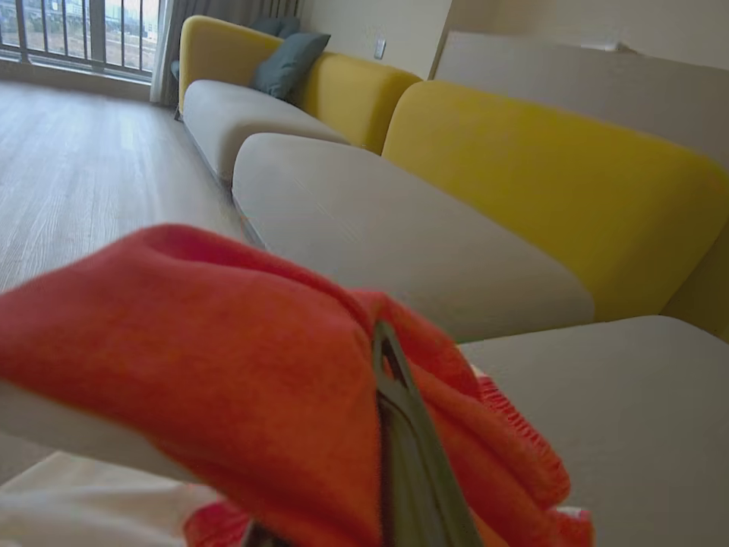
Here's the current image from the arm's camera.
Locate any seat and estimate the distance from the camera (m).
(673,425), 0.42m

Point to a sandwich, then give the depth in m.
There isn't a sandwich in this view.

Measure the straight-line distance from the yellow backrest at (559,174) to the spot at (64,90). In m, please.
3.24m

